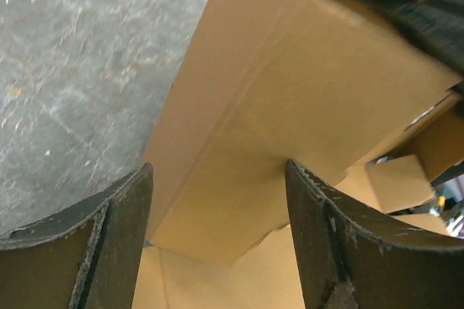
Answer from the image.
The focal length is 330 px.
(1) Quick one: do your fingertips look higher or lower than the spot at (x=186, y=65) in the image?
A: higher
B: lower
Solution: B
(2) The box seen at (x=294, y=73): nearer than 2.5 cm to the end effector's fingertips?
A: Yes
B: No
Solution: B
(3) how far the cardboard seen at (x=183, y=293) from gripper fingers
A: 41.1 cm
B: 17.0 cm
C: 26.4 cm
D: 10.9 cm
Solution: D
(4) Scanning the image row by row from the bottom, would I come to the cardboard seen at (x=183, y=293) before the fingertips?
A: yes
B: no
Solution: A
